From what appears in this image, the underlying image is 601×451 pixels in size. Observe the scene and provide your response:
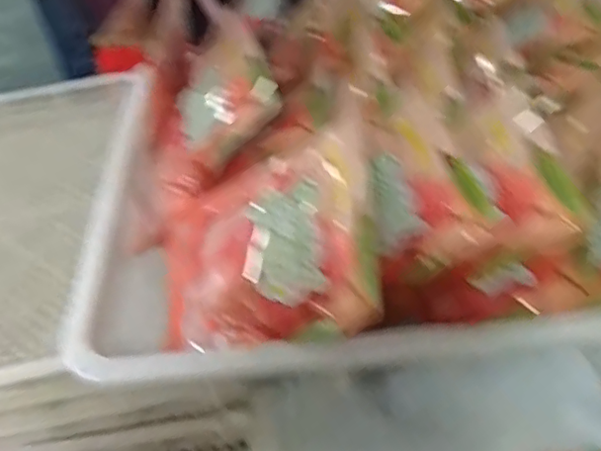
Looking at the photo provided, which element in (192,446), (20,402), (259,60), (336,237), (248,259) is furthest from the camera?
(192,446)

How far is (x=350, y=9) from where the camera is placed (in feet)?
2.153

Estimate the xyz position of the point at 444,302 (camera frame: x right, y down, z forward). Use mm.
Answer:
(106, 56, 427)

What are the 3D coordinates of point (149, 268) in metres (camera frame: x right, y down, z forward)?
(-0.152, 0.043, 0.582)

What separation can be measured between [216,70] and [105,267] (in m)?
0.219

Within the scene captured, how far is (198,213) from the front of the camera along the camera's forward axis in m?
0.520

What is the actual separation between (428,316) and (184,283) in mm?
209

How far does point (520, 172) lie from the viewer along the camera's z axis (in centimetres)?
41.7

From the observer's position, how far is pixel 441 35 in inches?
23.88

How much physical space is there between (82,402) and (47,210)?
252 mm

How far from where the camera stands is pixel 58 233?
72.2 cm

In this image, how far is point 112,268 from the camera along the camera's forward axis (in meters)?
0.566

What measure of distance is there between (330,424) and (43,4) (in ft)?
6.034

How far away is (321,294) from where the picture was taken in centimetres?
40.8

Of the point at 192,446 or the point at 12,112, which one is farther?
the point at 12,112

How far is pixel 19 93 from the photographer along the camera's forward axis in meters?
0.937

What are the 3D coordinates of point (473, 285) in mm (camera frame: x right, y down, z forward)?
(125, 43, 418)

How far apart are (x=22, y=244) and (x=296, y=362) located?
0.452m

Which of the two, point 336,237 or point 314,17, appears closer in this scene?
point 336,237

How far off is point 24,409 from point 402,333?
1.427ft

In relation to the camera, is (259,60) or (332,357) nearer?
(332,357)

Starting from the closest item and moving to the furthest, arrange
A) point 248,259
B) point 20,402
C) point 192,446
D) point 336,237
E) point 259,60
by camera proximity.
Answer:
1. point 336,237
2. point 248,259
3. point 259,60
4. point 20,402
5. point 192,446

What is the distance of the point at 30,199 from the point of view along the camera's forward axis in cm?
75.9
